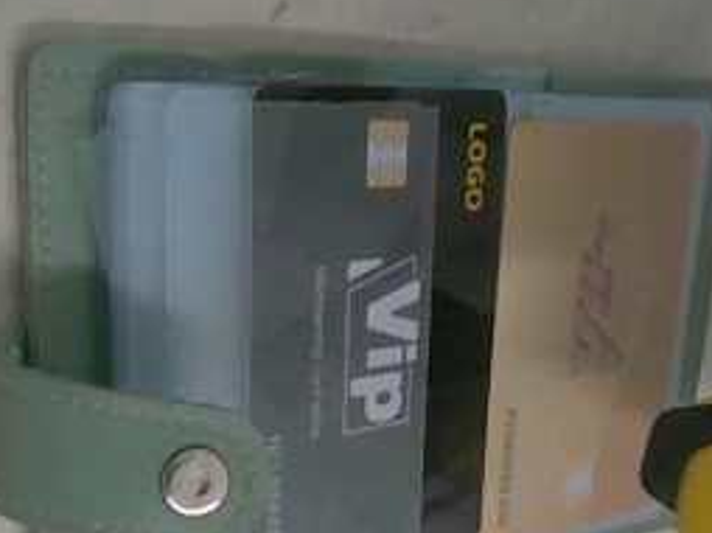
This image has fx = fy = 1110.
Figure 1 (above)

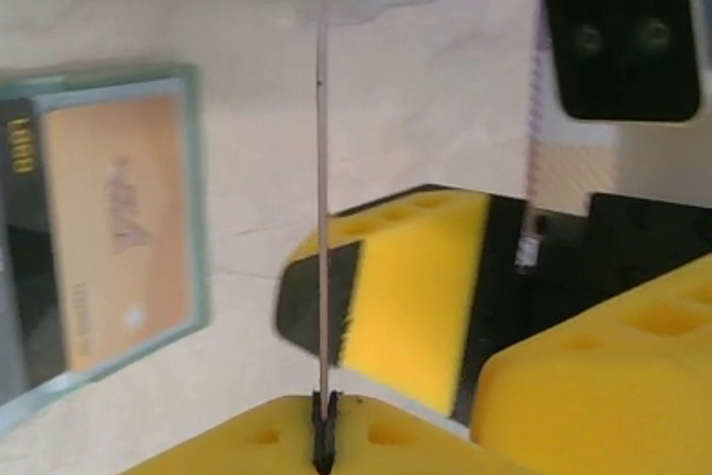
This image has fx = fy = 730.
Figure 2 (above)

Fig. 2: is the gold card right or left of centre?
left
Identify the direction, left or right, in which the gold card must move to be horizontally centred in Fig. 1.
left
